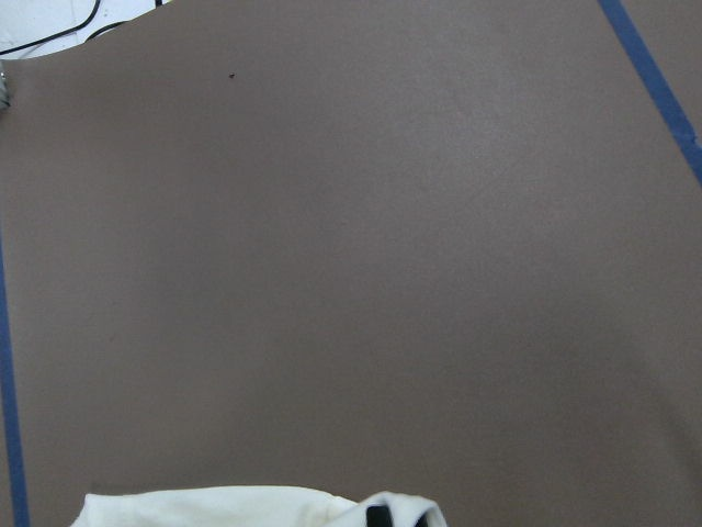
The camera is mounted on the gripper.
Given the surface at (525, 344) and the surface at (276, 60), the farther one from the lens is the surface at (276, 60).
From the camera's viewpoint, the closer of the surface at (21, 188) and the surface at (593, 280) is the surface at (593, 280).
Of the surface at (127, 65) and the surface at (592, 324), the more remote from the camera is the surface at (127, 65).
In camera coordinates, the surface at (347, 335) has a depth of 10.4 inches.
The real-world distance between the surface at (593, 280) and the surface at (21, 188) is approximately 14.0 inches.
